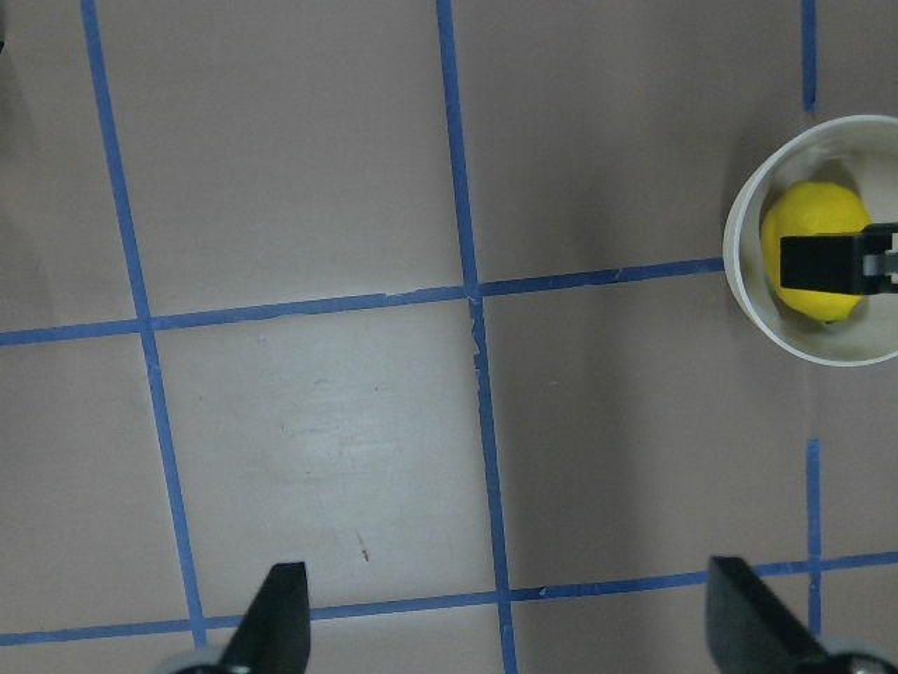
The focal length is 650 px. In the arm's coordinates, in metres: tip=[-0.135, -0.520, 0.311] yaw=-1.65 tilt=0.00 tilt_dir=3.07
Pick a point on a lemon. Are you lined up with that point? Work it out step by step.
Lemon: pixel (811, 207)
Spot straight below the gripper: (473, 367)
Offset right in the image ≈ 0.213 m
Offset up in the image ≈ 0.106 m
Image right, in the arm's axes = (cos(yaw), sin(yaw)) = (cos(-1.65), sin(-1.65)) = (-0.079, -0.997)
Image up, in the arm's axes = (-sin(yaw), cos(yaw)) = (0.997, -0.079)
Move = offset right * image right + offset up * image up = 0.213 * (-0.079, -0.997) + 0.106 * (0.997, -0.079) = (0.089, -0.221) m
Target = tip + move = (-0.135, -0.520) + (0.089, -0.221) = (-0.046, -0.741) m
Distance to move = sqrt(0.089^2 + (-0.221)^2) = 0.238 m
Lined up (within 0.02 m)? 0.238 >= 0.02, so no
